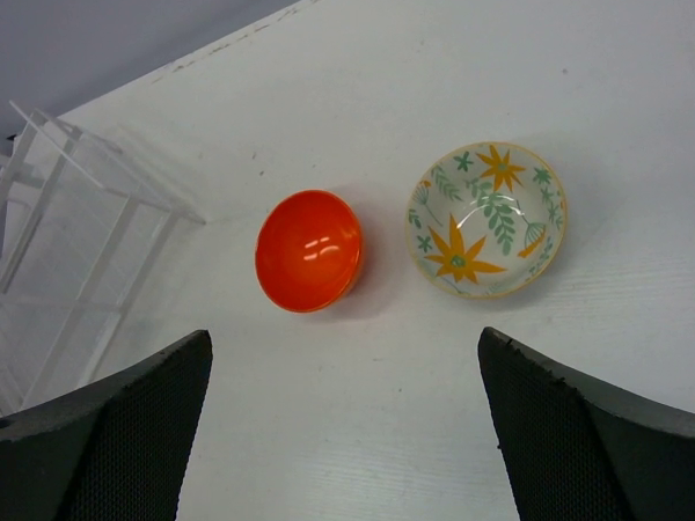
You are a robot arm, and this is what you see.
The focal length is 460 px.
The difference in camera distance, the spot at pixel 166,318 minus the white bowl seen at 488,218, is 17 centimeters.
The distance from the camera to the orange-red bowl seen at 308,252 is 44 centimeters.
Taking depth into account, the white bowl seen at 488,218 and the orange-red bowl seen at 308,252 are 17 centimeters apart.
The straight-line distance between the spot at pixel 107,334 and the spot at pixel 166,318 is 7 centimeters.
Out of the spot at pixel 107,334 and the spot at pixel 555,518, the one further from the camera is the spot at pixel 107,334.
From the camera's viewpoint, the closer of the spot at pixel 99,264 and the spot at pixel 483,193 is the spot at pixel 483,193.
The vector from the spot at pixel 99,264 to the spot at pixel 555,518 has a length of 48 centimeters.
The distance from the camera to the spot at pixel 121,256 comes out to 61 centimeters.
